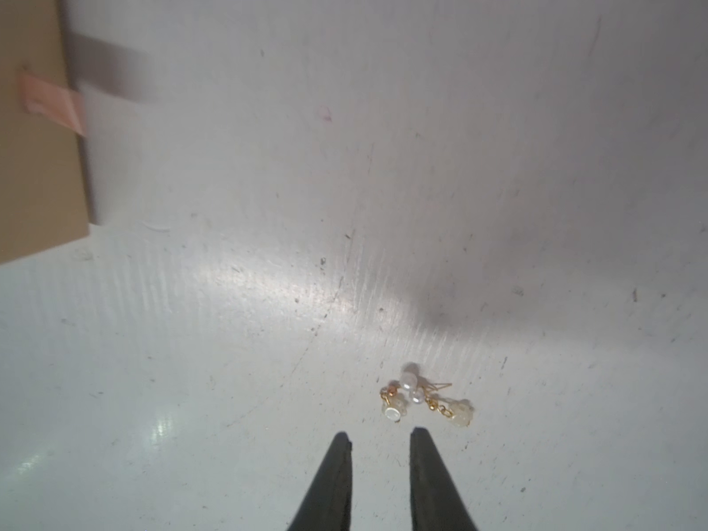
### what is distance of the spot at pixel (670, 219) to the camera
Tell me briefly.
Estimated at 0.147 m.

### what is distance of the spot at pixel (342, 490) to the camera
Tell me briefly.
Estimated at 0.074 m.

### what is distance of the spot at pixel (29, 355) to the camera
Tell me briefly.
Estimated at 0.168 m.

### what is distance of the spot at pixel (140, 475) to the camera
Tell me briefly.
Estimated at 0.189 m.

### what is distance of the spot at pixel (75, 141) to the camera
Tell me briefly.
Estimated at 0.122 m.

### what is distance of the spot at pixel (58, 209) to the camera
Tell me briefly.
Estimated at 0.121 m.

### Let me check the distance from the spot at pixel (342, 490) to the spot at pixel (140, 475). Tell me briefly.
Around 0.194 m.

### The spot at pixel (655, 332) — depth? Tell me briefly.
Around 0.159 m.

